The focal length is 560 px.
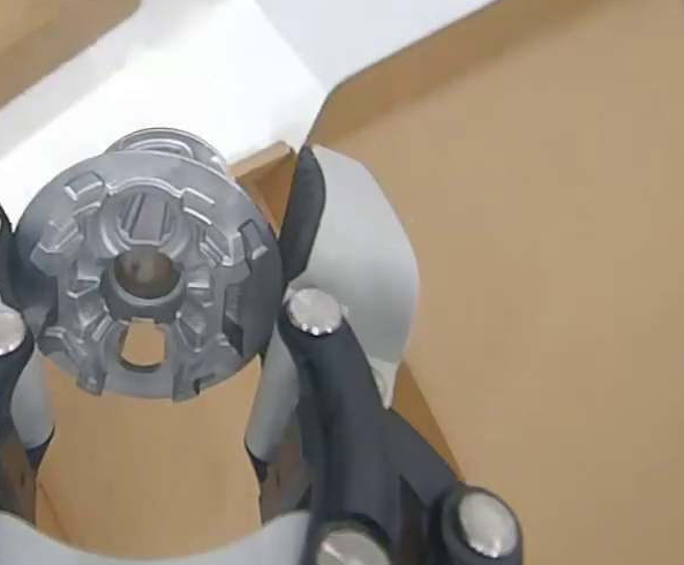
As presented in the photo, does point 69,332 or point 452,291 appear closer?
point 69,332

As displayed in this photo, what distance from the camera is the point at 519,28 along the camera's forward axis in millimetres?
281

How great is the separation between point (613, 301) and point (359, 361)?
27.0 cm

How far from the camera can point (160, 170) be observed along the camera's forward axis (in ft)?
0.336

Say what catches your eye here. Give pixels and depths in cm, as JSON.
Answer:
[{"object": "grey round cast-metal hub", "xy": [143, 273], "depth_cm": 11.1}]

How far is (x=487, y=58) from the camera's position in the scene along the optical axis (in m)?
0.290

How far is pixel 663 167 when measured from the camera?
0.313 meters

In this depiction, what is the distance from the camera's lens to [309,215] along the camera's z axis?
0.108m

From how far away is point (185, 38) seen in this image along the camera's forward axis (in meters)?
0.336

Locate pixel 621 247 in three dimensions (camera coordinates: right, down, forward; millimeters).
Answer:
(135, -18, 320)

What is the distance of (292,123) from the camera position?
36.8 cm

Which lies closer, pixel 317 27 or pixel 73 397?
pixel 73 397

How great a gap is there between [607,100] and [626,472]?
0.618ft

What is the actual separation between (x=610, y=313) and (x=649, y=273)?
27mm

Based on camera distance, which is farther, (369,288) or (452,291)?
(452,291)

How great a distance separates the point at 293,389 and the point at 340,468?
0.019 m

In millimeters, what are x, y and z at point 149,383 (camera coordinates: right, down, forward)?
(-41, 23, 120)

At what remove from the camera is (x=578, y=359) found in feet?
1.090
